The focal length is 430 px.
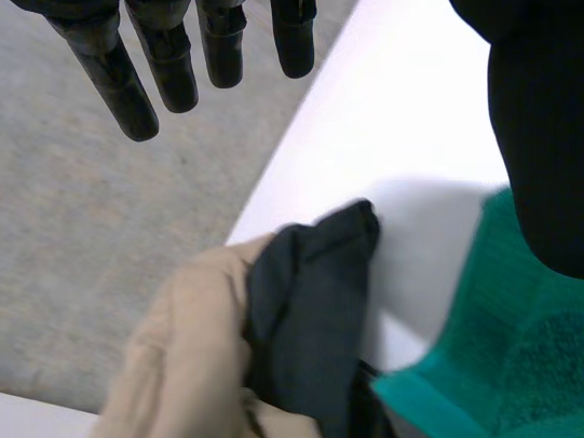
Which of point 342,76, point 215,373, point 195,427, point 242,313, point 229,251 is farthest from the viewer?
point 342,76

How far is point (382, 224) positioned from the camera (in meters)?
0.283

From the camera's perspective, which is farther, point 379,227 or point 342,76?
point 342,76

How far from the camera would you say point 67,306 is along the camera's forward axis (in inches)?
21.19

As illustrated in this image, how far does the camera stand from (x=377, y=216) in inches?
11.56

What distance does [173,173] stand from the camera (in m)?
0.547

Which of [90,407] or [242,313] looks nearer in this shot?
[242,313]

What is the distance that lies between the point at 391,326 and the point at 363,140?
18.4 cm

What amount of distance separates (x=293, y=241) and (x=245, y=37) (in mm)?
343

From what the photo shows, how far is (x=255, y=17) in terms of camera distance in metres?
0.541

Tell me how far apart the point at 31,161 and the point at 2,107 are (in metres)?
0.062

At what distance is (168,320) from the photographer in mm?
320

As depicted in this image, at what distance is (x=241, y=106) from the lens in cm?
55.8

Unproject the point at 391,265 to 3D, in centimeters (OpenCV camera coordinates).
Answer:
(6.1, 2.9, 25.6)

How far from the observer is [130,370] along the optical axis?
266mm

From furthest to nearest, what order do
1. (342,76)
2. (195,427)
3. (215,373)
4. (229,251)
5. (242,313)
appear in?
(342,76) → (229,251) → (242,313) → (215,373) → (195,427)

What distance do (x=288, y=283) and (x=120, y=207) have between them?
0.326 m

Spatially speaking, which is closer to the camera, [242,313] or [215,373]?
[215,373]

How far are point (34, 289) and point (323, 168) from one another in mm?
387

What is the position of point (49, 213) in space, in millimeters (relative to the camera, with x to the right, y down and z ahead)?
(-287, -7, 509)

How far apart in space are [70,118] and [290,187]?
0.267 metres

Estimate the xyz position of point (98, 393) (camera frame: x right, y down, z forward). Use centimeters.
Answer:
(-26.4, 23.9, 57.5)

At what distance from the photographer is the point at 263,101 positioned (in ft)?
1.858
